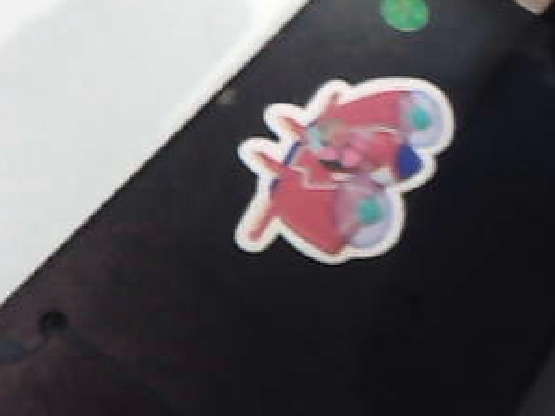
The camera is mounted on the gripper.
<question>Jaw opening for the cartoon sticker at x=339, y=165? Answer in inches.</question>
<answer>Around 1.4 in across.</answer>
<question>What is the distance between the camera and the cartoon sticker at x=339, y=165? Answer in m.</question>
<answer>Estimated at 0.160 m.</answer>
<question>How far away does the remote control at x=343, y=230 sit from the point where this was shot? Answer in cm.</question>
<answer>Estimated at 15.4 cm.</answer>
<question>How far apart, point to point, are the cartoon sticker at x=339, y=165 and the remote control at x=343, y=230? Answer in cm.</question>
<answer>Best guess: 1.4 cm.</answer>
